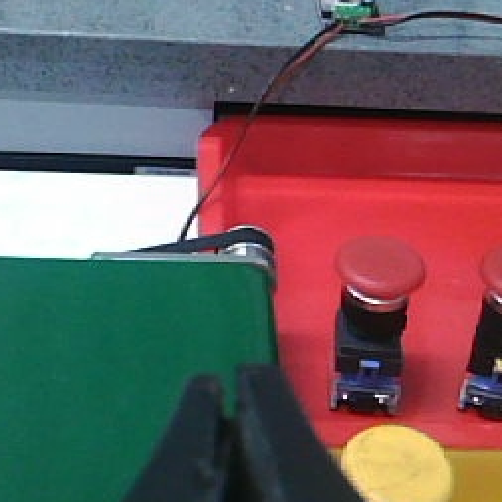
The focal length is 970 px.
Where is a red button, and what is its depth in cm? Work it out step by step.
Position in the image: (381, 268)
Edges: (336, 267), (423, 267)
Size in the image = 423 - 336 = 87 px
True size ≈ 3.7 cm
Depth = focal length · true size / size in the image = 970 · 3.7 / 87 = 41.3 cm
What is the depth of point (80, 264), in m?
0.41
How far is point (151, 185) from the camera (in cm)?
59.3
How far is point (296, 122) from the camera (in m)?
0.59
